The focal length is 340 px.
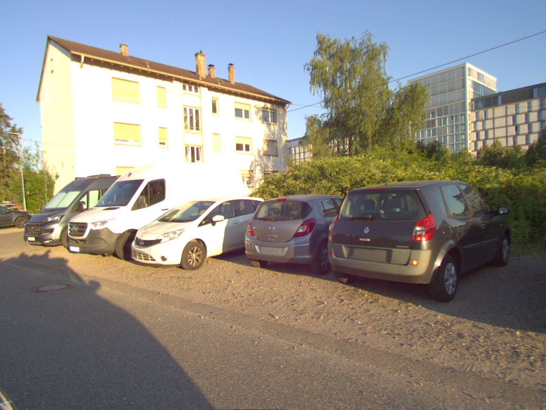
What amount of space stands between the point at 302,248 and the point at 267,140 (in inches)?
990

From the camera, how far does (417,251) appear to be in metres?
4.44

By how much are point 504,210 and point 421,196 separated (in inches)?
96.1

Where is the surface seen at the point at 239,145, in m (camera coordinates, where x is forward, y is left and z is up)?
(31.67, 3.17, 5.43)

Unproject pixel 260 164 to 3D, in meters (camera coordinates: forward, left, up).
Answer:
(29.79, 1.09, 3.43)

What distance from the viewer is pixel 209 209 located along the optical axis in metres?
7.75

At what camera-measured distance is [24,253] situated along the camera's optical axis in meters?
10.7

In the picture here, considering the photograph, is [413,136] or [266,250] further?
[413,136]

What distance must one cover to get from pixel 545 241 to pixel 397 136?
1281 centimetres

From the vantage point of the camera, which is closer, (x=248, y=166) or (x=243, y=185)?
(x=243, y=185)

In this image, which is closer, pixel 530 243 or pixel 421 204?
pixel 421 204

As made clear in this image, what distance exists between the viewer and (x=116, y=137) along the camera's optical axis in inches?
832

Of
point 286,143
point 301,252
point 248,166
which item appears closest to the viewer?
point 301,252

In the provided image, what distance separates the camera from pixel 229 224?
802 centimetres

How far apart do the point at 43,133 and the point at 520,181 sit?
98.7 ft

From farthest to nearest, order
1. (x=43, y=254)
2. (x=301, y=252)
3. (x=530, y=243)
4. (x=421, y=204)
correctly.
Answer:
(x=43, y=254)
(x=530, y=243)
(x=301, y=252)
(x=421, y=204)

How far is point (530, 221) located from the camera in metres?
8.76

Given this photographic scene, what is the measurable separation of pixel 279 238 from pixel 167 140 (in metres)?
19.4

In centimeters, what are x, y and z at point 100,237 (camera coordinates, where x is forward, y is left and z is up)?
(805, 422, -79)

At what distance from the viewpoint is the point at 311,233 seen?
20.3ft

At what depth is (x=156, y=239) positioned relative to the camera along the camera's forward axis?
694 centimetres

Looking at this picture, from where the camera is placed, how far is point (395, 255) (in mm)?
4618

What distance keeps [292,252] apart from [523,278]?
371cm
